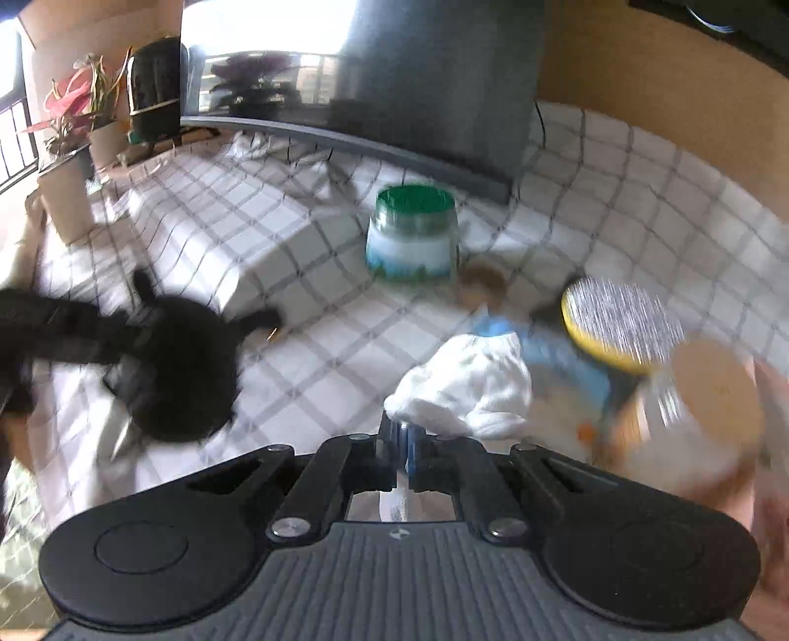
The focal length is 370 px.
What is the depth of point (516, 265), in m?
0.343
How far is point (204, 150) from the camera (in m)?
0.599
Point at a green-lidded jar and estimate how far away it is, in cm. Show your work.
Location: (412, 236)
Endpoints: (368, 230), (458, 233)
Span in pixels = √((458 - 368)² + (233 - 230)²) = 90 px
Actual span ≈ 7.5 cm
Distance from the camera = focal length × actual span / span in pixels = 370 × 7.5 / 90 = 30.8 cm
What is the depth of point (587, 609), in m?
0.036
